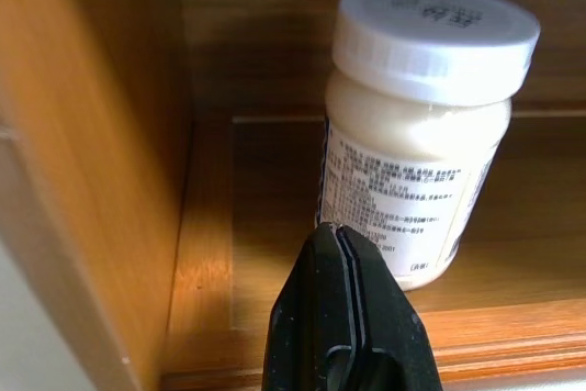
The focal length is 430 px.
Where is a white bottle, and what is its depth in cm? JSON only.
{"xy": [432, 57], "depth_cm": 10.4}
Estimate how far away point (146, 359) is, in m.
0.10
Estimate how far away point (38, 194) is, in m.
0.06
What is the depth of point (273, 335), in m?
0.07
